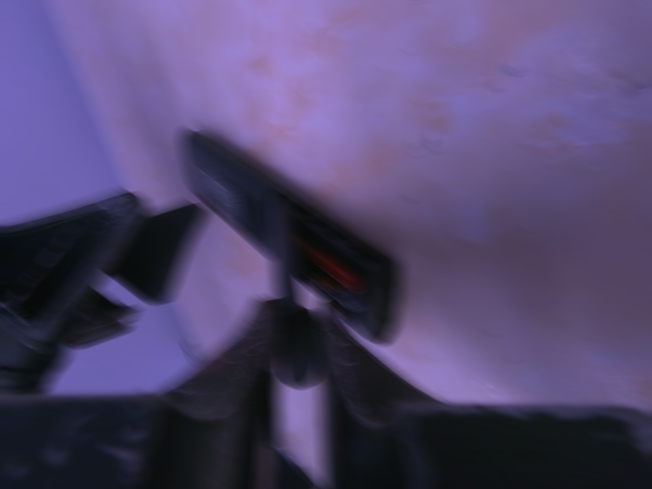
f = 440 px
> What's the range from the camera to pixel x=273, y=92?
around 166 millimeters
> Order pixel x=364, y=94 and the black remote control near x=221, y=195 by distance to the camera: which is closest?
pixel x=364, y=94
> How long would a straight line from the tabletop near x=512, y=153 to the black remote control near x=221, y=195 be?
around 151 millimeters
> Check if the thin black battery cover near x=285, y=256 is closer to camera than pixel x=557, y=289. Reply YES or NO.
NO
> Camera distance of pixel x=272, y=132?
around 179 millimeters
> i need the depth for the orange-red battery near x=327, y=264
around 159 millimeters
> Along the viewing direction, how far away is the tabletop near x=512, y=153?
around 95 millimeters
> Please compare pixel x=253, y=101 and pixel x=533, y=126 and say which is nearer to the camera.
pixel x=533, y=126
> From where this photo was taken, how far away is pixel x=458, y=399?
around 148 millimeters
